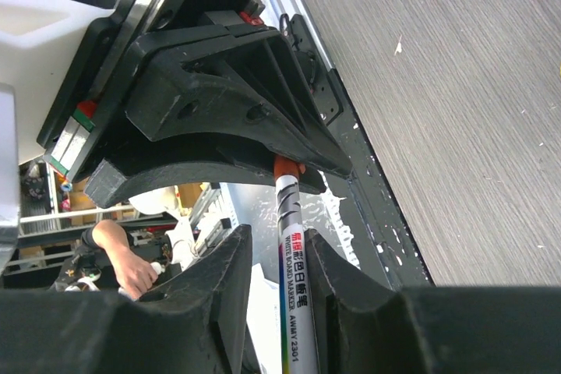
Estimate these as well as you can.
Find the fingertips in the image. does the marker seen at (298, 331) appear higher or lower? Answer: lower
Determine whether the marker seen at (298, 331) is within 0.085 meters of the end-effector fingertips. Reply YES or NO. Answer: YES
